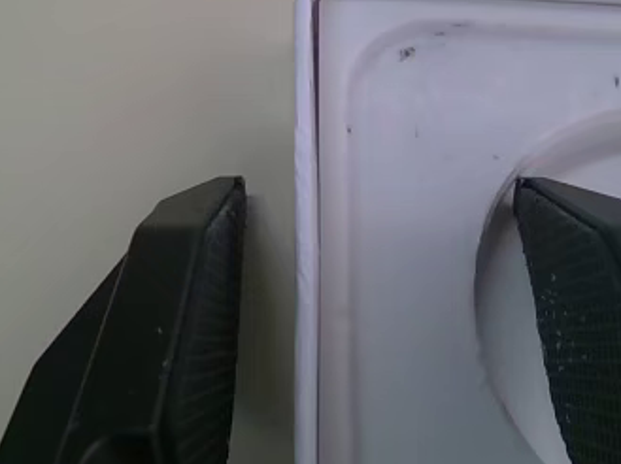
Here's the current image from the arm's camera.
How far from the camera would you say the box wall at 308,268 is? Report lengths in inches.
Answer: 3.5
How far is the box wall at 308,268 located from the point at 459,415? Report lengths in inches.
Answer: 1.0
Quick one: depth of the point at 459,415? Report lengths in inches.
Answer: 3.6
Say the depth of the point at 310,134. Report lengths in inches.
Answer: 3.7
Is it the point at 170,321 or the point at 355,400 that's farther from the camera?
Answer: point at 355,400
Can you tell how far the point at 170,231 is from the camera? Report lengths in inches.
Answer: 3.0
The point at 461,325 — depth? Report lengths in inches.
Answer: 3.8
